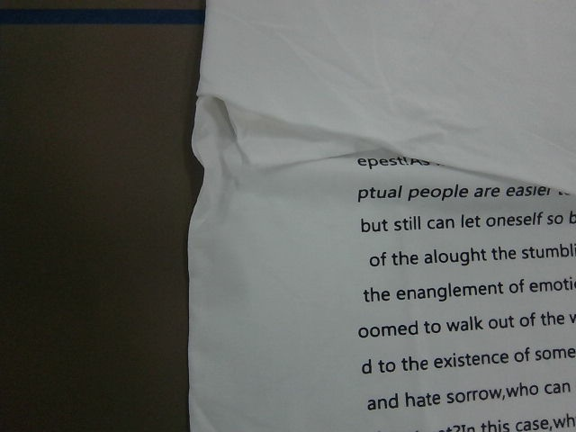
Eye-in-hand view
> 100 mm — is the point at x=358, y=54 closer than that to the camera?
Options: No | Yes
No
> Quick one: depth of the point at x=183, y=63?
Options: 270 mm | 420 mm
270 mm
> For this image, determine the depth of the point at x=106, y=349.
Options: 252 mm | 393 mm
252 mm
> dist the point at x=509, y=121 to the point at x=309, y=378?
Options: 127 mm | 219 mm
219 mm
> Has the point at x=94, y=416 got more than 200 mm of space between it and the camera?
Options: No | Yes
Yes
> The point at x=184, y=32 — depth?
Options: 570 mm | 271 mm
271 mm
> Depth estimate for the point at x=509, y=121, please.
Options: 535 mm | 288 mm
288 mm
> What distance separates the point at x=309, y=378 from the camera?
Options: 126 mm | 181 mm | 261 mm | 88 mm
261 mm
